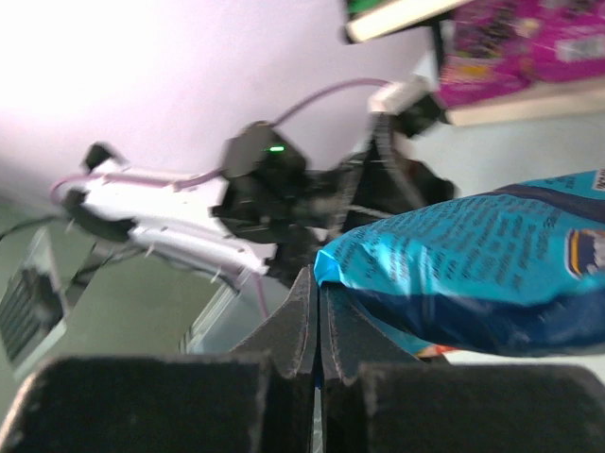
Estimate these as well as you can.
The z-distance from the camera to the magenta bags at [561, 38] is 16.2 in.
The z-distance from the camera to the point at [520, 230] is 4.3 in.
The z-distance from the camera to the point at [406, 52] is 32.2 in.
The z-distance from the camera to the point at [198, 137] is 31.8 in.
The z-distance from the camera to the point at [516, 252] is 4.1 in.
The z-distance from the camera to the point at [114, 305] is 68.5 in.
